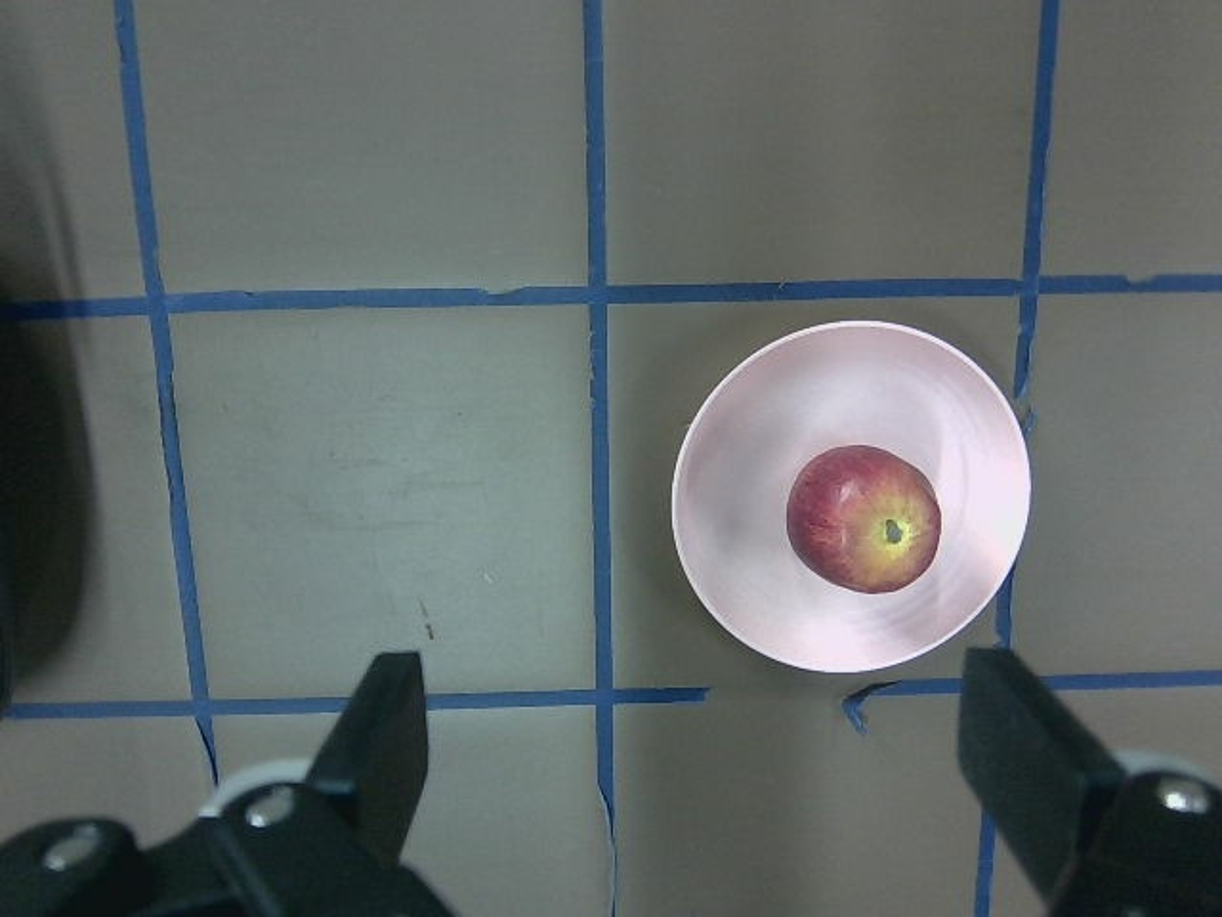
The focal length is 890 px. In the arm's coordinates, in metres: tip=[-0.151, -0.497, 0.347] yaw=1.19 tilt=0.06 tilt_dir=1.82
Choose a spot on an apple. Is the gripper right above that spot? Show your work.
Apple: at (863, 516)
Going straight down, the gripper lands at: (631, 419)
Gap right in the picture ~ 0.111 m
Gap up in the picture ~ -0.041 m
Picture right, in the arm's axes = (cos(yaw), sin(yaw)) = (cos(1.19), sin(1.19)) = (0.372, 0.928)
Picture up, in the arm's axes = (-sin(yaw), cos(yaw)) = (-0.928, 0.372)
Move = gap right * picture right + gap up * picture up = 0.111 * (0.372, 0.928) + (-0.041) * (-0.928, 0.372) = (0.079, 0.088) m
New position = tip + move = (-0.151, -0.497) + (0.079, 0.088) = (-0.072, -0.409) m
Length of the move = sqrt(0.079**2 + 0.088**2) = 0.118 m
Lined up (within 0.02 m)? 0.118 >= 0.02, so no
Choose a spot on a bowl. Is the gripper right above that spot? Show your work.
Bowl: at (888, 386)
Going straight down, the gripper lands at: (631, 419)
Gap right in the picture ~ 0.142 m
Gap up in the picture ~ 0.016 m
Picture right, in the arm's axes = (cos(yaw), sin(yaw)) = (cos(1.19), sin(1.19)) = (0.372, 0.928)
Picture up, in the arm's axes = (-sin(yaw), cos(yaw)) = (-0.928, 0.372)
Move = gap right * picture right + gap up * picture up = 0.142 * (0.372, 0.928) + 0.016 * (-0.928, 0.372) = (0.038, 0.138) m
New position = tip + move = (-0.151, -0.497) + (0.038, 0.138) = (-0.113, -0.359) m
Length of the move = sqrt(0.038**2 + 0.138**2) = 0.143 m
Lined up (within 0.02 m)? 0.143 >= 0.02, so no
